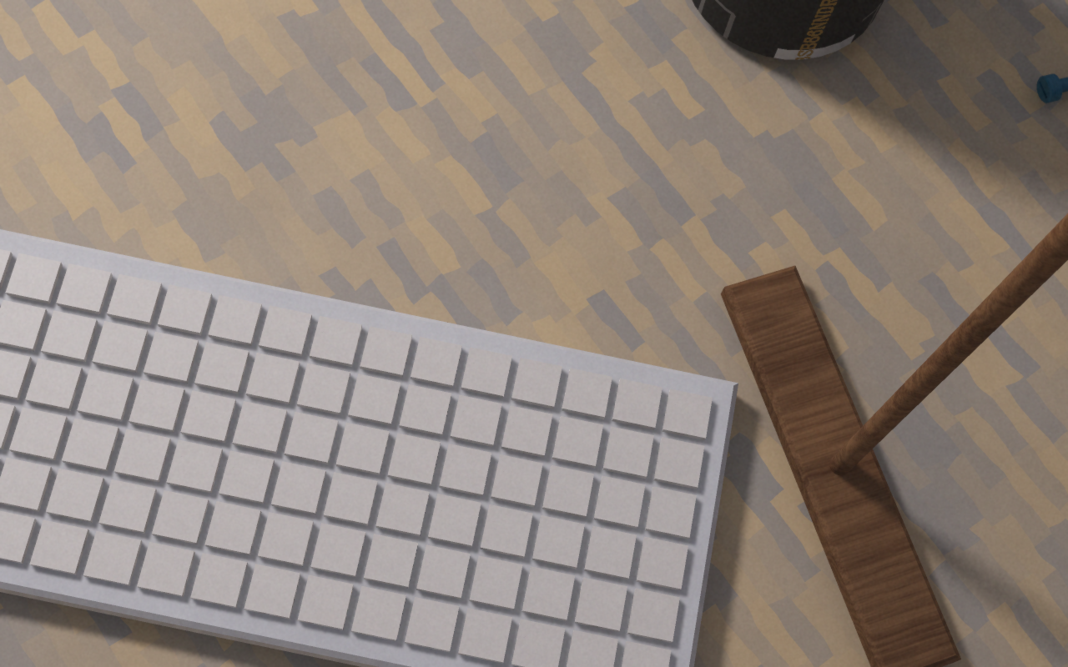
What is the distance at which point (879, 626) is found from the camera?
1.872 ft

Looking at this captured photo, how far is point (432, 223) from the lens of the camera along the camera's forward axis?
0.62m

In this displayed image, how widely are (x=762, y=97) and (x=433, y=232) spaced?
148 millimetres

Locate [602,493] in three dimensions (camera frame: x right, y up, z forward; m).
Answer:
(0.025, -0.058, 0.574)

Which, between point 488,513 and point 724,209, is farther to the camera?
point 724,209

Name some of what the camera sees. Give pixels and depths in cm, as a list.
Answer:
- keyboard (345, 473): 57.3 cm

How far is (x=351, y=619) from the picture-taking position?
556 mm

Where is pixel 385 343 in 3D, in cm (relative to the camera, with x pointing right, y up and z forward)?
(-5.5, -0.4, 58.7)

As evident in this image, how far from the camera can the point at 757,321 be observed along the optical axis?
607mm

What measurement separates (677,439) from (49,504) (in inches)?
8.90

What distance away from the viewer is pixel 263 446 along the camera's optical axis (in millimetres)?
571

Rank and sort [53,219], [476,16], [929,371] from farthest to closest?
[476,16], [53,219], [929,371]

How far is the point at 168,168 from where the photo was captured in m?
0.62

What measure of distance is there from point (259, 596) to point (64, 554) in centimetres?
6.9

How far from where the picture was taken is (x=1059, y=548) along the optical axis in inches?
23.54

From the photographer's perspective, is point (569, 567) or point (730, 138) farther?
point (730, 138)

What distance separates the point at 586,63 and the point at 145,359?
215 millimetres

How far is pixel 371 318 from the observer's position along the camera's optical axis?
1.947ft
